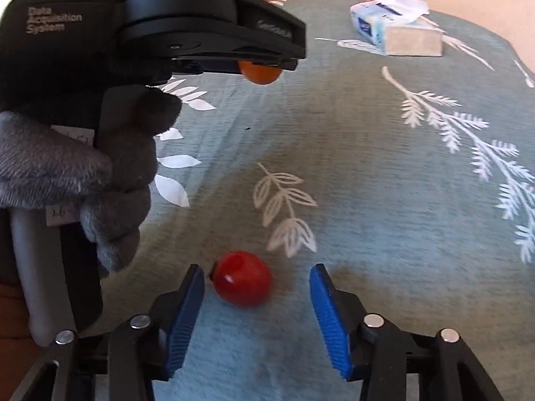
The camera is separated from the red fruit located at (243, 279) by 11.7 cm.
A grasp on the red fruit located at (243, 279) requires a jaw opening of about 3.0 cm.
